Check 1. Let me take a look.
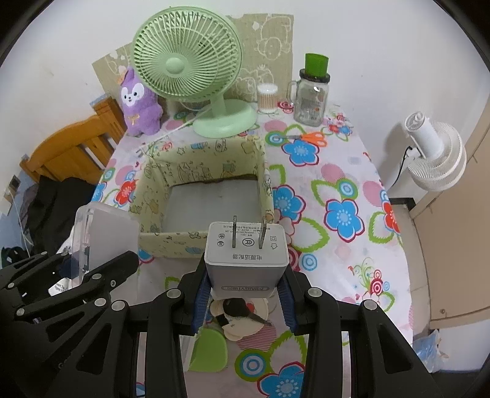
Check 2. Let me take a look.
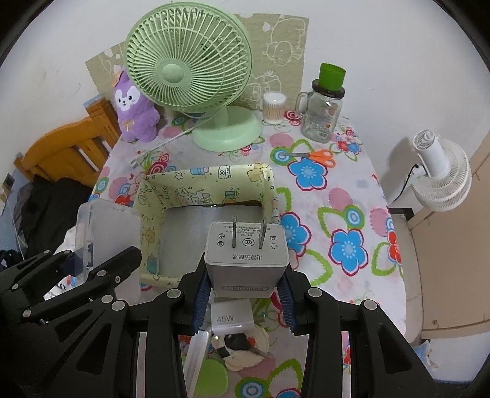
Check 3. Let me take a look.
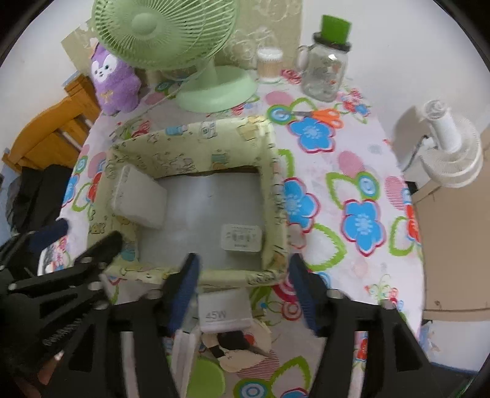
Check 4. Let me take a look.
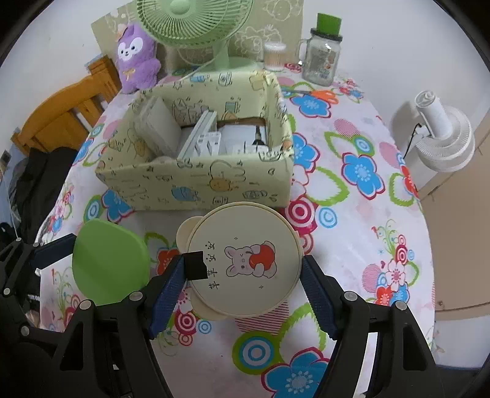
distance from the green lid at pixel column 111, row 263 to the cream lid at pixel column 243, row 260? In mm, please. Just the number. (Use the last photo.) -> 100
